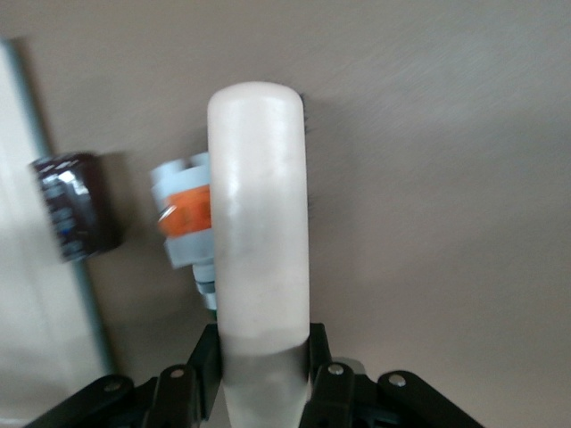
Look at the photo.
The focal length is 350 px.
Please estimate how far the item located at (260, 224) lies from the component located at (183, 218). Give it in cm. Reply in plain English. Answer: 4.5 cm or so.
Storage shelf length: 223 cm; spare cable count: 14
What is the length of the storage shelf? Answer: 223 cm
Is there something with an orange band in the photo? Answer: Yes, there is.
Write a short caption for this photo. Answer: Gripper and objects on a plain surface
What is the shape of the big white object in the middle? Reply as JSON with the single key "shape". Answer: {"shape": "cylinder"}
